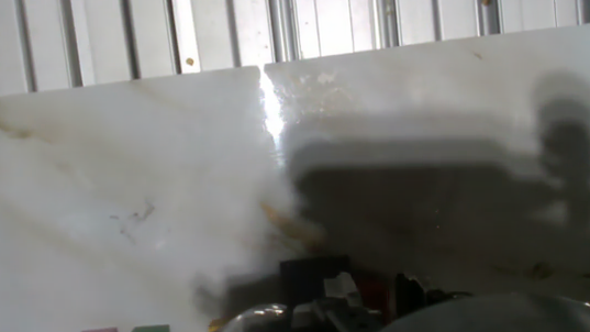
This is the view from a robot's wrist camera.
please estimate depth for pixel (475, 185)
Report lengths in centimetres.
Roughly 22.6 centimetres.
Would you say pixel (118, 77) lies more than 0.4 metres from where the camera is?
No
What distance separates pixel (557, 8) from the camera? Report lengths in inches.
About 8.8 inches.
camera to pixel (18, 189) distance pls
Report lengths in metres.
The camera is 0.224 metres from pixel (18, 189).
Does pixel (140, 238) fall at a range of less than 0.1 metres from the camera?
No
